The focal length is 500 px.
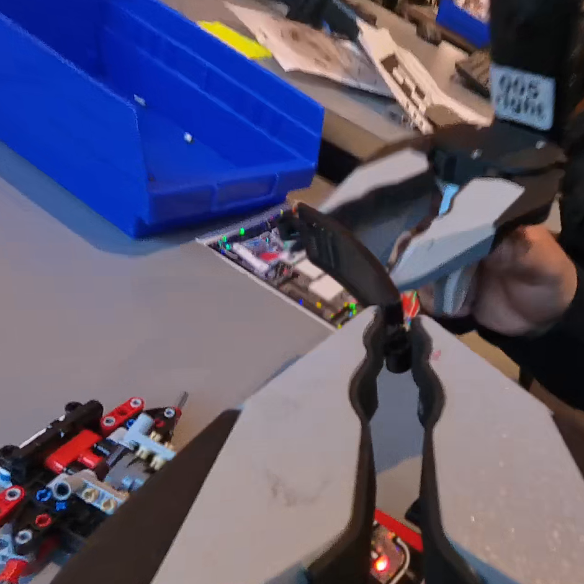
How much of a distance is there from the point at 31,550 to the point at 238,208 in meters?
0.322

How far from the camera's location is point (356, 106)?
646 millimetres

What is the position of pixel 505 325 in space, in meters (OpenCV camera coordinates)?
(0.144, 0.023, 0.316)

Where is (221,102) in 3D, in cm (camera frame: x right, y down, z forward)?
(-6.2, -18.9, 57.7)

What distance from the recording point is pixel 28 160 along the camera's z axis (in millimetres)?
466

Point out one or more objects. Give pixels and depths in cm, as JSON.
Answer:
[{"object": "blue plastic bin", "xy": [82, 91], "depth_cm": 38.2}]

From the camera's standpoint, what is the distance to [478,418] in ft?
0.281

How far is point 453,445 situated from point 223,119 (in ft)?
1.788

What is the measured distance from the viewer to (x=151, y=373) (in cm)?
31.8

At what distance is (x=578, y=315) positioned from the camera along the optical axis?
321 mm

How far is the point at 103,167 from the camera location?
0.406 metres

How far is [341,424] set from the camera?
0.295 feet

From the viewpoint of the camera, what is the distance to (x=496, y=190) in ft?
0.804
